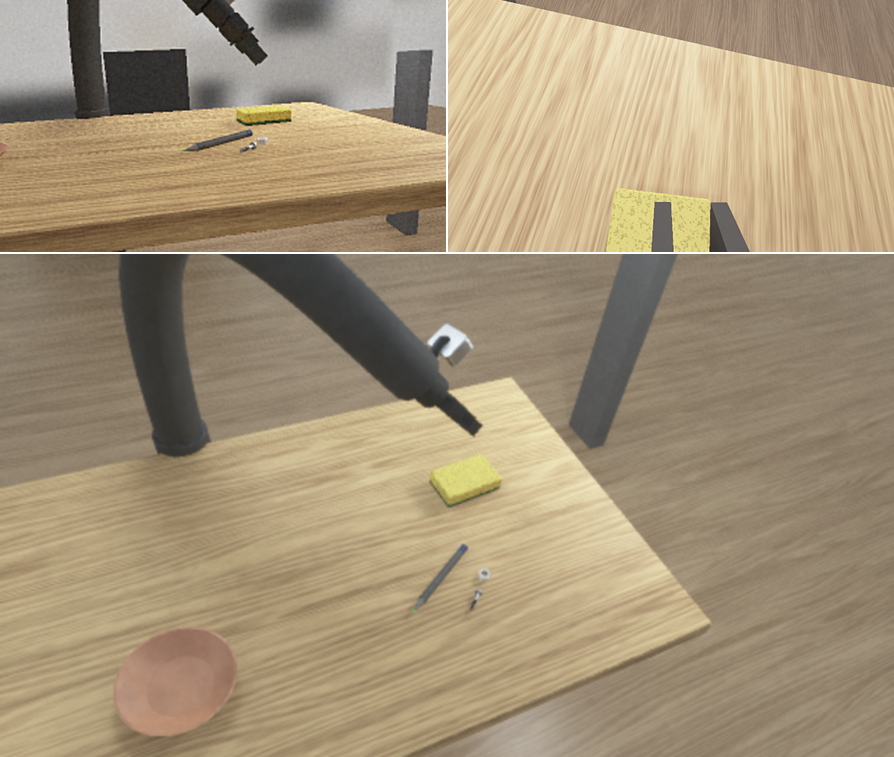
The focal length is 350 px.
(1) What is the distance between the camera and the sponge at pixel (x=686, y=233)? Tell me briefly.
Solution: The camera is 23.4 cm from the sponge at pixel (x=686, y=233).
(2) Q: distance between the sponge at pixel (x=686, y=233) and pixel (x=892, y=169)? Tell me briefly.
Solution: About 20.8 cm apart.
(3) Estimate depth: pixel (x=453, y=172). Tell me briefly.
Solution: Roughly 25.2 cm.
